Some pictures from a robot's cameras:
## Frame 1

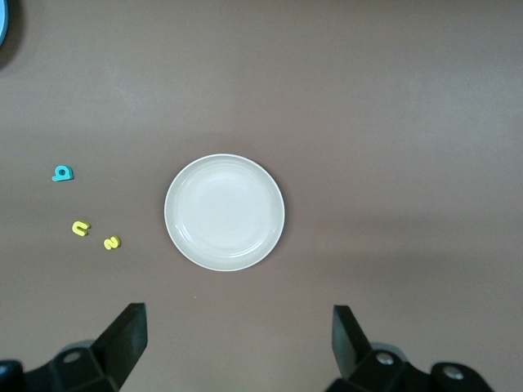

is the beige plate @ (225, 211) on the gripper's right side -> No
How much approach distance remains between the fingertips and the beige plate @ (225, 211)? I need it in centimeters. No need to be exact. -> About 38 centimeters
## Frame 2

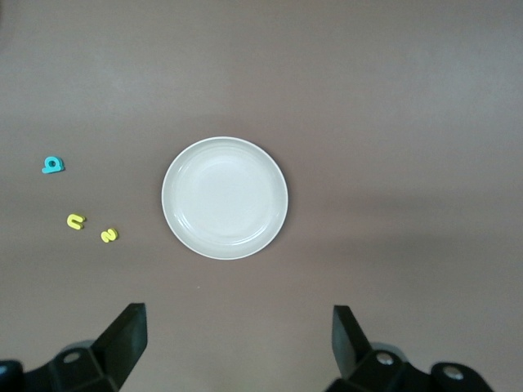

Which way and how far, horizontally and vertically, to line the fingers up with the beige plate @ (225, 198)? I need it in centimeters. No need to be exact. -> 5 centimeters left, 2 centimeters up
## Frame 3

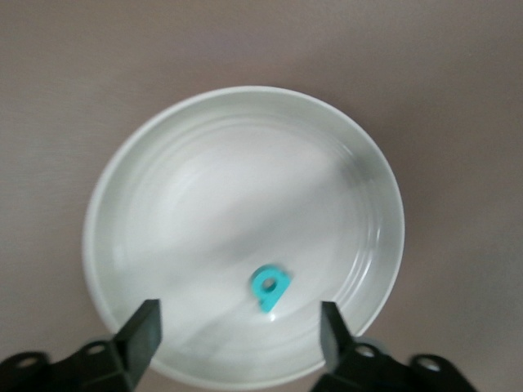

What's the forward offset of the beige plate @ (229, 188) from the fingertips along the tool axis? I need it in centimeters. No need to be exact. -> About 5 centimeters
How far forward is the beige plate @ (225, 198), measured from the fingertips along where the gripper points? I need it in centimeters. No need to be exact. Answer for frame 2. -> About 36 centimeters
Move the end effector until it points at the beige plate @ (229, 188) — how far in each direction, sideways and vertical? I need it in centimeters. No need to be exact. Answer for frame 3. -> 1 centimeter left, 6 centimeters up
